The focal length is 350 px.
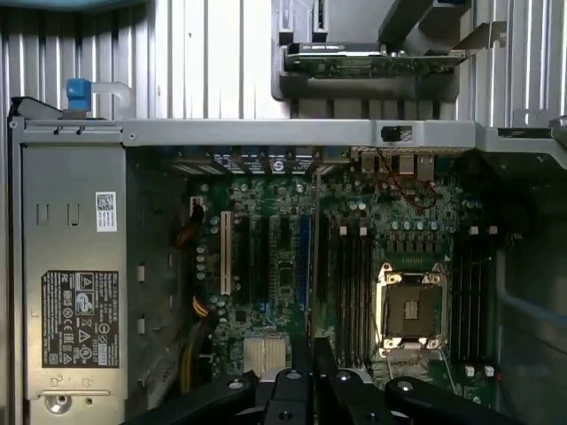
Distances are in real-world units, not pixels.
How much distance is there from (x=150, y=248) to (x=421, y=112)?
0.320 m

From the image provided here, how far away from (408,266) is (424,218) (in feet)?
0.181

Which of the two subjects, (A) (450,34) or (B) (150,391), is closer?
(B) (150,391)

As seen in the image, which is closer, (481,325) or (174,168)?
(174,168)

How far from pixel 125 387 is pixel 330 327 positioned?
0.216m

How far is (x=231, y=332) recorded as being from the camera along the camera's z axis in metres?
0.376

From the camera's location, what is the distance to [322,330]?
0.377 meters

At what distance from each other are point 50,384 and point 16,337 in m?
0.037

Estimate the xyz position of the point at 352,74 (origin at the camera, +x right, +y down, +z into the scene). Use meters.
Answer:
(0.070, -0.143, 0.349)

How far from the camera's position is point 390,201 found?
37.3cm

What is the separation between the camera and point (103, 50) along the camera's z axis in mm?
384

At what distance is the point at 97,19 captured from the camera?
384mm

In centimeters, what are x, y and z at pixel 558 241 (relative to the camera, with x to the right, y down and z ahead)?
(23.2, 2.1, 29.0)

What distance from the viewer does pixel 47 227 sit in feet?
0.732

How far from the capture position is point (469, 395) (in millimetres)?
378

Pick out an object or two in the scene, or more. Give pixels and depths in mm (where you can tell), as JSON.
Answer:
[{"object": "ram", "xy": [315, 266]}, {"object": "CPU socket", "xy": [410, 309], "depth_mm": 375}]

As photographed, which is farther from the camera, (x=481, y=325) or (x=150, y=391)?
(x=481, y=325)

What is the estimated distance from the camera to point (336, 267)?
14.69 inches
